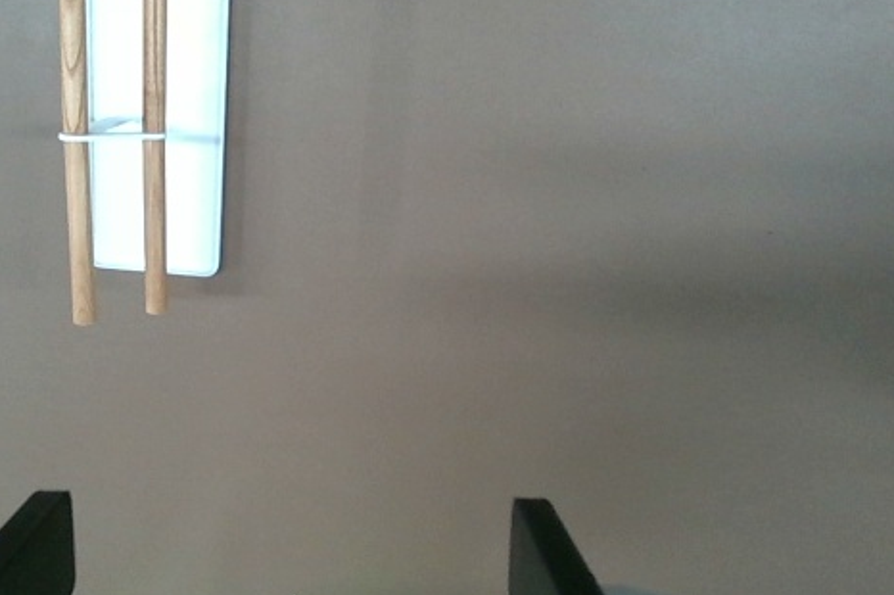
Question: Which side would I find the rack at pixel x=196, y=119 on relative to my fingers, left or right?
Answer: Left

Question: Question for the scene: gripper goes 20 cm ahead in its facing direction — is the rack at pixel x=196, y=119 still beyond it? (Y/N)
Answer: Y

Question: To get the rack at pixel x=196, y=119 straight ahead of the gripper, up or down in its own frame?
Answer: Up

